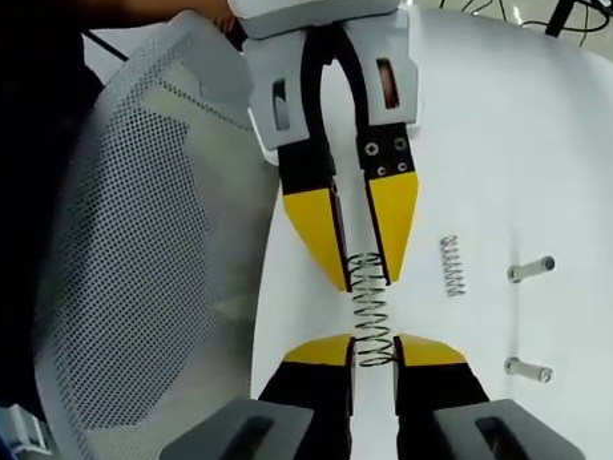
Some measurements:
1. Depth check: which is nearer the camera, pixel column 495, row 186 or pixel column 383, row 96?
pixel column 383, row 96
2. Estimate how far from the lens pixel column 261, row 374 is. Use centimetres. No need to be exact. Number only.
23
3. Could you estimate how far pixel column 234, row 382 is from the camera? Use centimetres. No need to be exact. Number only.
28
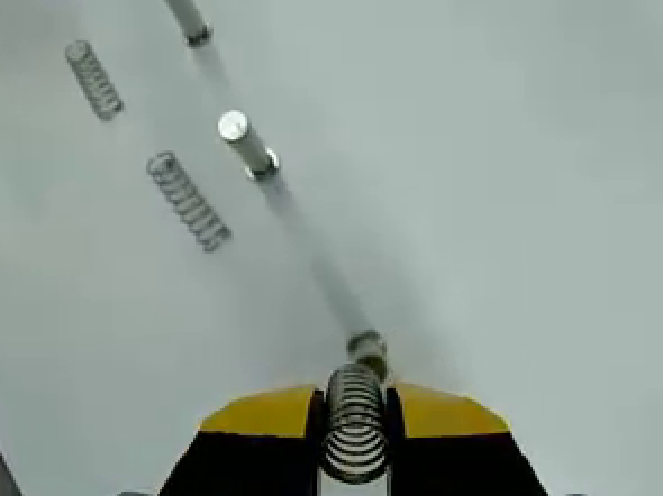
4. Estimate how far from the lens pixel column 592, row 191 is. Use centimetres. No need to be exact. Number only.
22
5. Could you estimate how far pixel column 70, row 299 is from the camera? Use centimetres. No need to be exact. Number only.
22
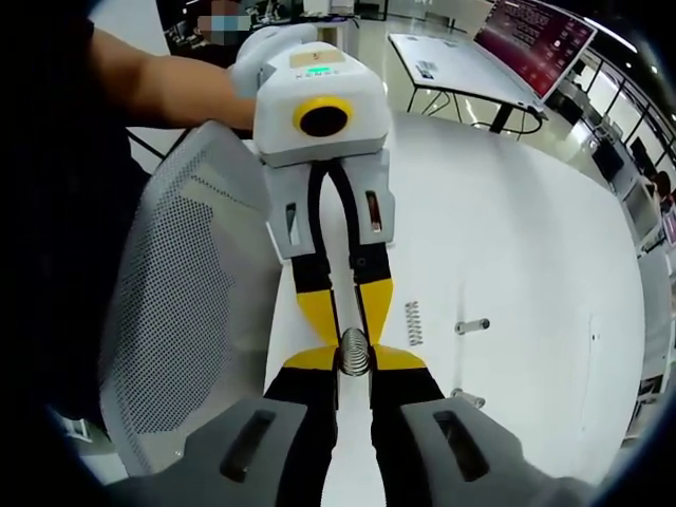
6. Estimate how far from the lens pixel column 248, row 176 is. Use centimetres. No need to be exact. Number only.
26
7. Could you estimate how far pixel column 295, row 125 is from the camera? Use centimetres. No need to be exact. Number only.
9
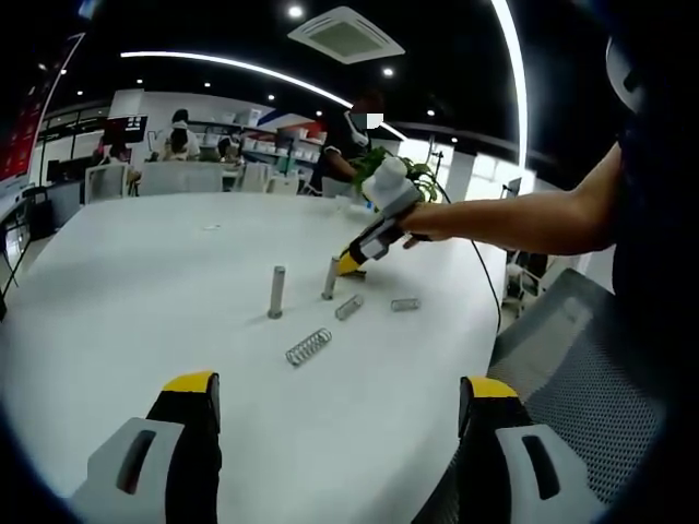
8. Estimate how far from the lens pixel column 270, row 384 is. Use centimetres. No need to be exact. Number only.
16
9. Could you estimate how far pixel column 243, row 153 is from the camera? Use centimetres. No need to be exact. Number only.
409
